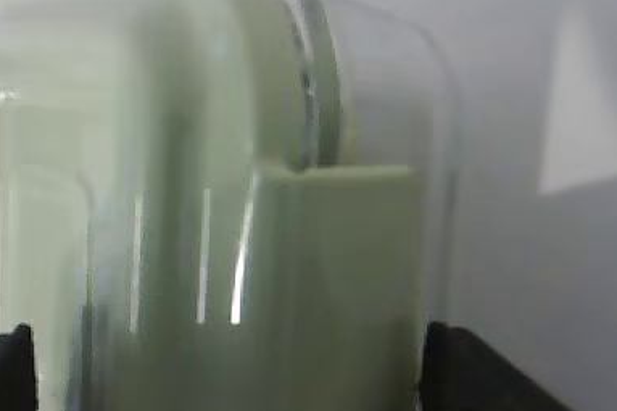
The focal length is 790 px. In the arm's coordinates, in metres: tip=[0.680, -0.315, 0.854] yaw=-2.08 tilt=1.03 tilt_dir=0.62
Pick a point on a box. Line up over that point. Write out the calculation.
Box: at (203, 292)
Going straight down, the gripper lands at: (223, 378)
Offset right in the picture ≈ 0.020 m (measured in the arm's xy plane; from this camera angle, the point appears left of the landing spot)
Offset up in the picture ≈ 0.018 m
Picture right, in the arm's axes = (cos(yaw), sin(yaw)) = (cos(-2.08), sin(-2.08)) = (-0.487, -0.873)
Picture up, in the arm's axes = (-sin(yaw), cos(yaw)) = (0.873, -0.487)
Move = offset right × picture right + offset up × picture up = 0.020 × (-0.487, -0.873) + 0.018 × (0.873, -0.487) = (0.006, -0.026) m
New position = tip + move = (0.680, -0.315) + (0.006, -0.026) = (0.686, -0.341) m
Distance to move = √(0.006² + (-0.026)²) = 0.027 m
Lined up to begin with (within 0.02 m)? 0.027 ≥ 0.02, so no
